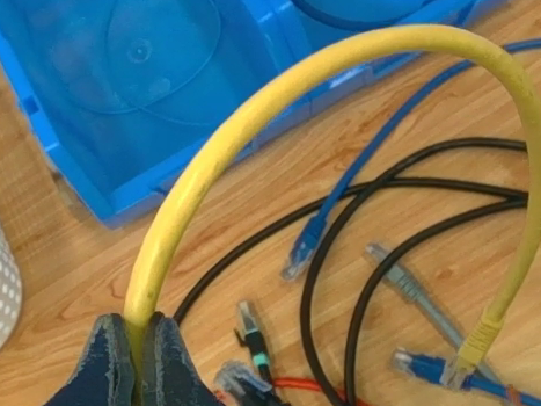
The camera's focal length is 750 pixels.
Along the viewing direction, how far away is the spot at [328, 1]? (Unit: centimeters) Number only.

54

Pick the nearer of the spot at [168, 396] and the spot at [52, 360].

spot at [168, 396]

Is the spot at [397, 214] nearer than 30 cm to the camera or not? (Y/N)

N

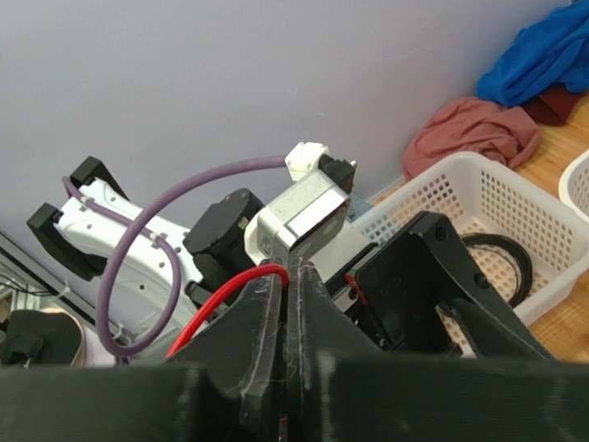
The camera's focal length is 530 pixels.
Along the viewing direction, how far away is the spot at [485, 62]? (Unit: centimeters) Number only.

92

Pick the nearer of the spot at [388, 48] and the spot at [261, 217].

spot at [261, 217]

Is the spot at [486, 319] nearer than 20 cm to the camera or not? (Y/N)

N

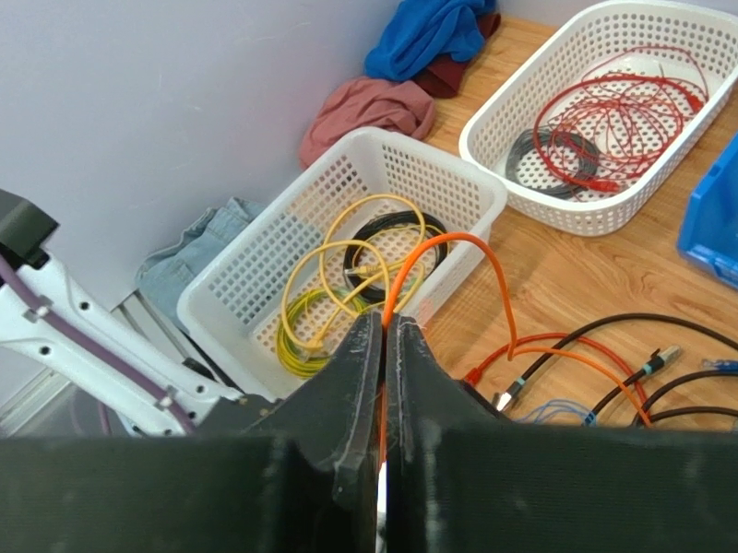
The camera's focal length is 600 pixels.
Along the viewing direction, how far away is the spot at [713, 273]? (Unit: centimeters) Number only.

59

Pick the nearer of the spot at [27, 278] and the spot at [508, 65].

spot at [27, 278]

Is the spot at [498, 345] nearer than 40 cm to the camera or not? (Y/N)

N

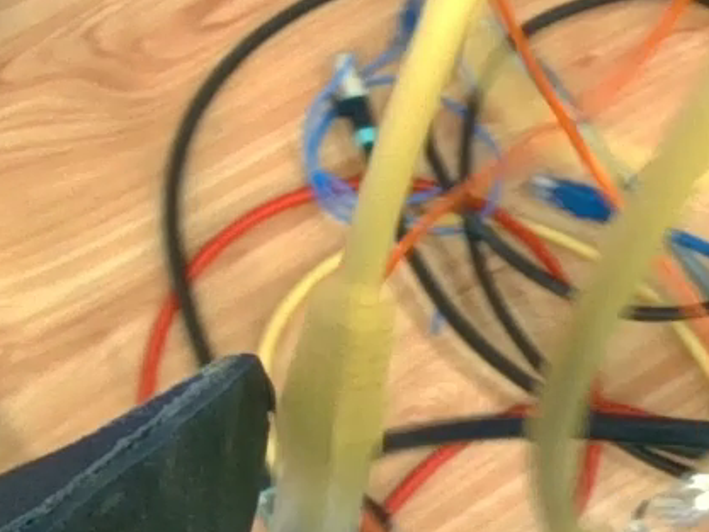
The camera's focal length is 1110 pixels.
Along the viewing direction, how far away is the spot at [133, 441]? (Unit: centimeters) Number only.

12

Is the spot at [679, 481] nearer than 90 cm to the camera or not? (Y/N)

Y

